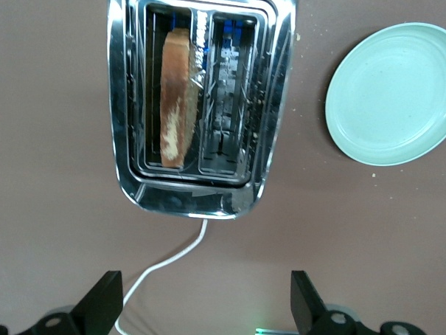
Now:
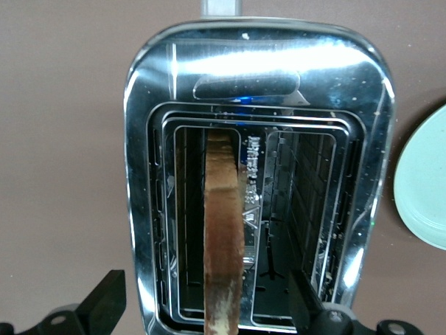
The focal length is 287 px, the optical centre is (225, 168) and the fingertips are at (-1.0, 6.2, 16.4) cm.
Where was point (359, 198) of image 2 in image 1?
[274, 66]
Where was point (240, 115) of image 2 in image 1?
out of view
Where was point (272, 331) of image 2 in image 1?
[215, 179]
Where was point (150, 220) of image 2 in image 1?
[125, 80]
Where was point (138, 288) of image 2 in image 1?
[113, 138]
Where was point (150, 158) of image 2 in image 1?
[126, 29]
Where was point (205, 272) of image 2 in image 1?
[161, 92]
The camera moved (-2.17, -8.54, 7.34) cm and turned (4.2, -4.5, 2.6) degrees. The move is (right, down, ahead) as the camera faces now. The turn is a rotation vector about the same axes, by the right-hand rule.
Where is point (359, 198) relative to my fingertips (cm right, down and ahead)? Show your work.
Same point in image 1: (274, 66)
Lens distortion: small
Without the rotation = (274, 66) rotated by (-4.2, 4.5, -2.6) degrees = (292, 85)
Parallax in y = 85 − 198 = -113 px
Pixels from centre = 85 − 168 = -83 px
Depth = (focal length × move down − pixels from centre × move ahead) / parallax = (287 × (-8.54) − (-83) × 7.34) / (-113) = (-2450.98 − (-609.22)) / (-113) = -1841.76 / (-113) = 16.3 cm
Right of the camera = (x − centre x) × depth / focal length = (359 − 225) × 16.3 / 287 = 7.6 cm
Down from the camera = (y − centre y) × depth / focal length = (198 − 168) × 16.3 / 287 = 1.7 cm
Offset = (right, down, depth) − fingertips = (7.6, 1.7, 16.3) − (-1.0, 6.2, 16.4) = (8.6, -4.5, -0.1) cm
Between the fingers? no
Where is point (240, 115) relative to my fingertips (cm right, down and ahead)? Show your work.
Same point in image 1: out of view, so can't triangulate
Estimated depth ≈ 15.2 cm
Right of the camera = (x − centre x) × depth / focal length = (240 − 225) × 15.2 / 287 = 0.8 cm
Down from the camera = (y − centre y) × depth / focal length = (115 − 168) × 15.2 / 287 = -2.8 cm
Offset = (right, down, depth) − fingertips = (0.8, -2.8, 15.2) − (-1.0, 6.2, 16.4) = (1.8, -9.0, -1.2) cm
Between the fingers? no
